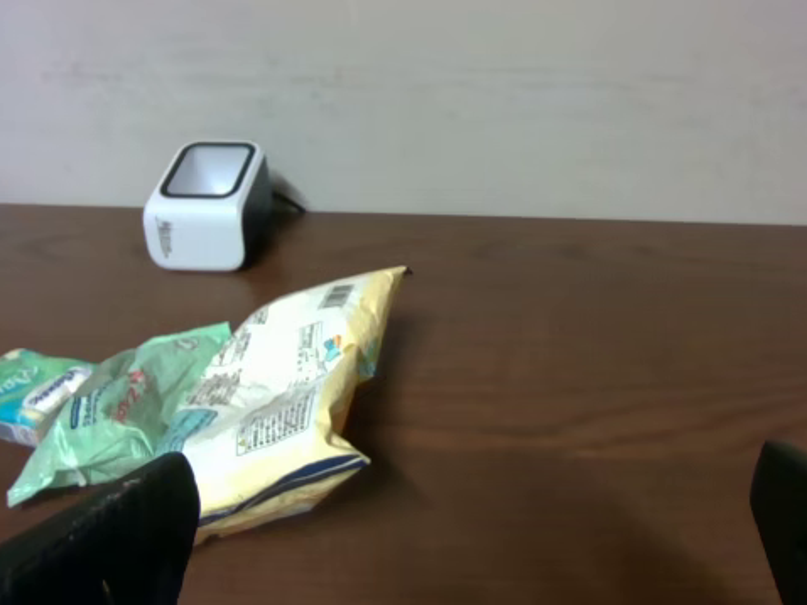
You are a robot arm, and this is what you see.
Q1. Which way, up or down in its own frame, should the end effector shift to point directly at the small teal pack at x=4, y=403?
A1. It's down in the gripper's frame.

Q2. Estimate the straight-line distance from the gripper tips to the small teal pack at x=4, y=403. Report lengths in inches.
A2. It's 13.2in.

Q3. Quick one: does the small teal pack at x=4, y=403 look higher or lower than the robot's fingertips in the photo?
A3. In the photo, the small teal pack at x=4, y=403 appears higher than the robot's fingertips.

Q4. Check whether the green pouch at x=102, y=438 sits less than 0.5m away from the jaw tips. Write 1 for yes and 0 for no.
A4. 1

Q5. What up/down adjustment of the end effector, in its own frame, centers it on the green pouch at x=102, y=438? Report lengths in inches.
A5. It's 4.2in down in the gripper's frame.

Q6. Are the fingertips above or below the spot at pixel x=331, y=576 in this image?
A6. In the image, the fingertips are above the spot at pixel x=331, y=576.

